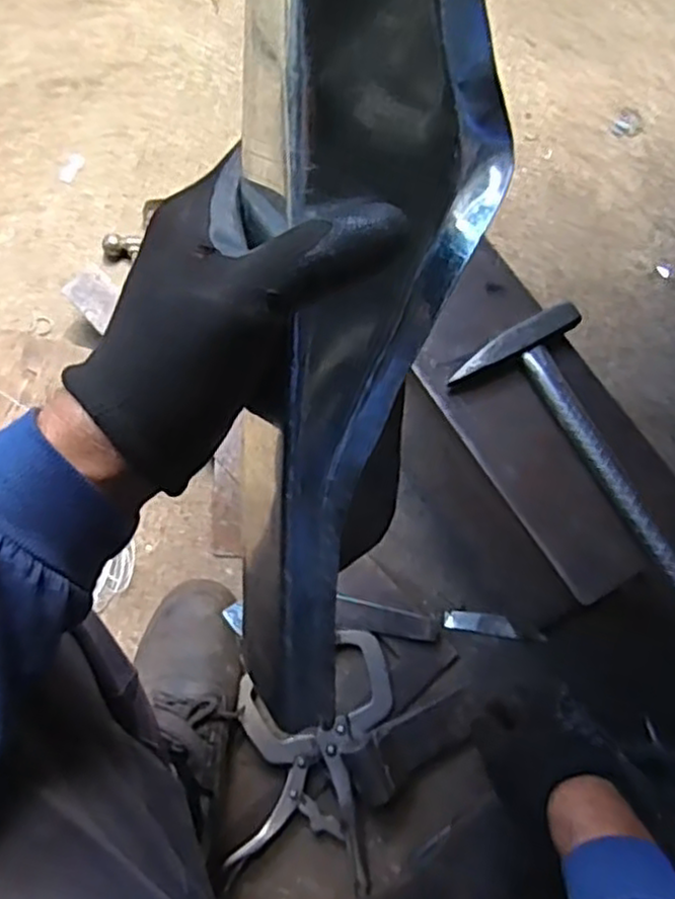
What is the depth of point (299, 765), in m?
0.738
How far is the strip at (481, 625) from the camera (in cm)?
79.4
